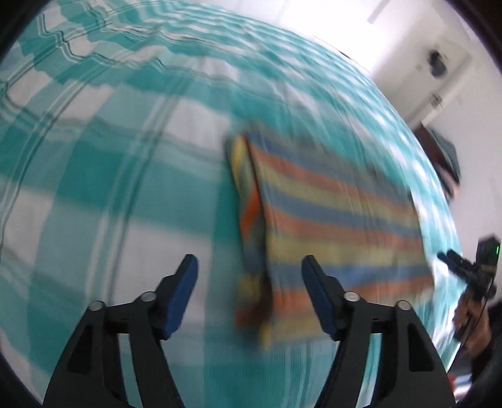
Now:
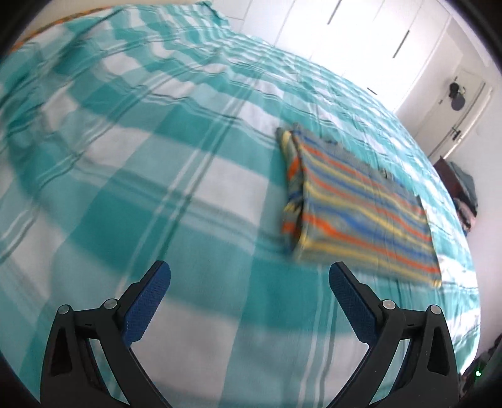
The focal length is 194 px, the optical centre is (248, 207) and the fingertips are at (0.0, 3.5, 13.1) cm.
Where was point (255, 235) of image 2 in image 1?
[202, 337]
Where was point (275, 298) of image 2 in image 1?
[238, 405]
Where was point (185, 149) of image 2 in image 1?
[91, 219]
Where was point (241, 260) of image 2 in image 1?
[189, 380]
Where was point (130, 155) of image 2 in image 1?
[38, 244]
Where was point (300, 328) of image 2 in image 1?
out of view
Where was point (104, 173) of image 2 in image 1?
[23, 276]
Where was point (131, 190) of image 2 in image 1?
[50, 302]
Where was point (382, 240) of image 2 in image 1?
[371, 278]
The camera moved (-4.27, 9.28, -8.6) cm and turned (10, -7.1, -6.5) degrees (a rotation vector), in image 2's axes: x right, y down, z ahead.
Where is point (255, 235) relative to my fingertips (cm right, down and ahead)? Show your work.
Match in image 1: (202, 337)
Lens distortion: too large to triangulate
Estimated depth ≈ 19.2 cm
Right of the camera = (x - centre x) · depth / focal length = (255 - 248) · 19.2 / 194 = 0.7 cm
Down from the camera = (y - centre y) · depth / focal length = (235 - 207) · 19.2 / 194 = 2.8 cm
Offset = (right, down, depth) - fingertips = (0.7, 2.8, 19.2) - (0.0, 3.5, 13.1) = (0.7, -0.7, 6.1) cm
Is that point where the fingertips would close? no
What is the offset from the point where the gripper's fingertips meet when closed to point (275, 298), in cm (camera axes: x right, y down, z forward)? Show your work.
Match in image 1: (238, 405)
Lens distortion: too large to triangulate
Estimated depth ≈ 15.8 cm
Right of the camera ≈ 2.4 cm
Down from the camera ≈ 8.2 cm
Offset = (right, down, depth) - fingertips = (2.4, 8.2, 15.8) - (0.0, 3.5, 13.1) = (2.4, 4.7, 2.7) cm
Is that point where the fingertips would close? no
